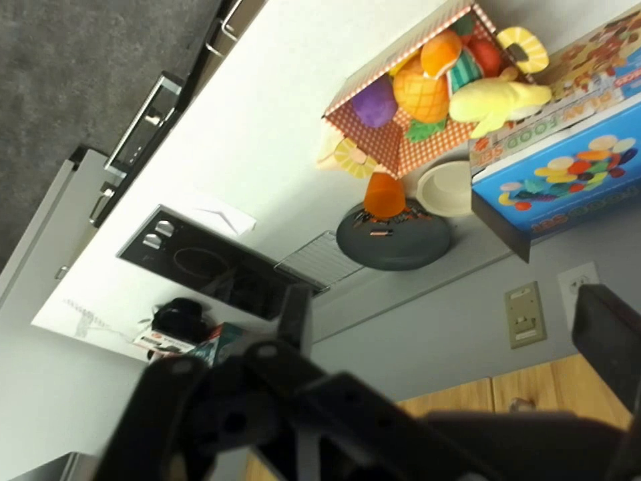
more distant of the dark round pan at (x=393, y=241) / the point at (x=117, y=111)	The point at (x=117, y=111)
more distant of the point at (x=104, y=433) / the point at (x=465, y=44)	The point at (x=104, y=433)
more distant of the point at (x=514, y=184) / the point at (x=270, y=326)	The point at (x=270, y=326)
